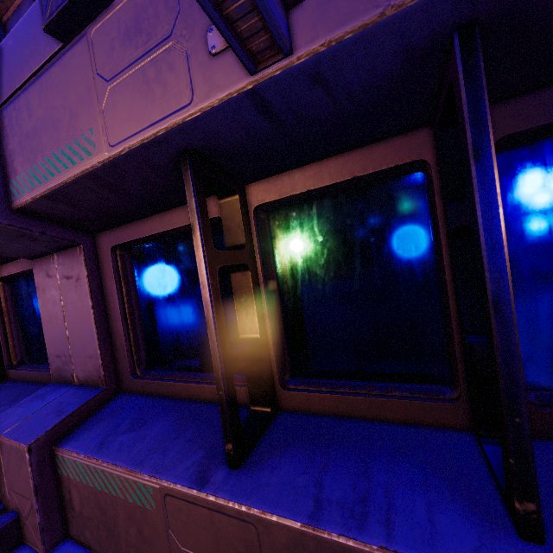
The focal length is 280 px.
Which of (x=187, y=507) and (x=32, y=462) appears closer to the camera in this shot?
(x=187, y=507)

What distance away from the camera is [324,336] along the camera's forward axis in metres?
1.71

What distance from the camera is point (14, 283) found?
353 centimetres

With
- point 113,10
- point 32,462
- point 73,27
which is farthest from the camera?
point 32,462

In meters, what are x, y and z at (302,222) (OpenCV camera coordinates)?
(0.16, -0.33, 1.71)

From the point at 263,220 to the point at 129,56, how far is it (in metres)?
1.00

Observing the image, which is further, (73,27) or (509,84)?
(73,27)

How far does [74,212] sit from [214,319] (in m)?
1.44

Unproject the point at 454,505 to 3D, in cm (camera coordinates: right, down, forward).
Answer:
(65, 84, 101)

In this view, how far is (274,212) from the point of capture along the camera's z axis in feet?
5.89

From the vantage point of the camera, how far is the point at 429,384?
1450mm

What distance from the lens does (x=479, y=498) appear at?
1010 mm

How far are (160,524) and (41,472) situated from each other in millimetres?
1066

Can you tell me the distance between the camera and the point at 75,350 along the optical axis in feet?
8.09

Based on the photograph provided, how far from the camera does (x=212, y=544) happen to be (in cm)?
131

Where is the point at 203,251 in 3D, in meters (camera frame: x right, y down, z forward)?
(-0.36, -0.12, 1.36)

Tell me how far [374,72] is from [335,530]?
1.67 m

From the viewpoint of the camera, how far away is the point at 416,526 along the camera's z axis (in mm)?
980

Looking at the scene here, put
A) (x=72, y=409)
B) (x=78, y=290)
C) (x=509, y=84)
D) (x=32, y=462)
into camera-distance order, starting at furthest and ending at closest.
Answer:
(x=78, y=290) → (x=72, y=409) → (x=32, y=462) → (x=509, y=84)

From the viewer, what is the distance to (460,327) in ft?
4.04

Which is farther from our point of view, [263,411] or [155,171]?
[263,411]

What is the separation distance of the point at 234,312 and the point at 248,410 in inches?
25.9

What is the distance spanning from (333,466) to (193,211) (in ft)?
4.50
